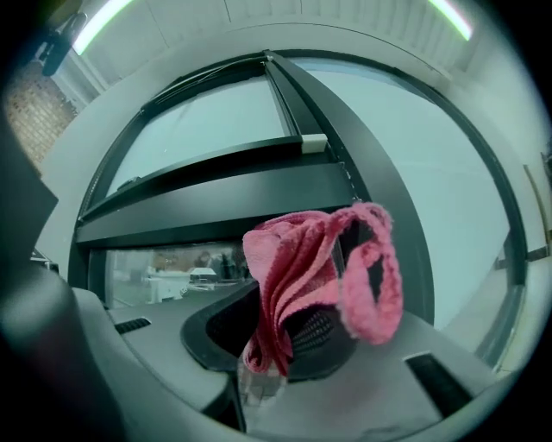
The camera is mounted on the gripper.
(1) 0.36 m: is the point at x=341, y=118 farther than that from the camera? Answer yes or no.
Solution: No
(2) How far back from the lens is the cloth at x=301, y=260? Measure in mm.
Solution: It's roughly 98 mm from the lens.
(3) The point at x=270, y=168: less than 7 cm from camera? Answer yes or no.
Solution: No
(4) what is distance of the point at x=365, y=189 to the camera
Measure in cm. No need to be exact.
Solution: About 12 cm from the camera.
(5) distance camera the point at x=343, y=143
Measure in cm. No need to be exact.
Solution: Close to 14 cm.
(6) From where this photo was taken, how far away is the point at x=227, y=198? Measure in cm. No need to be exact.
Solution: Approximately 15 cm.
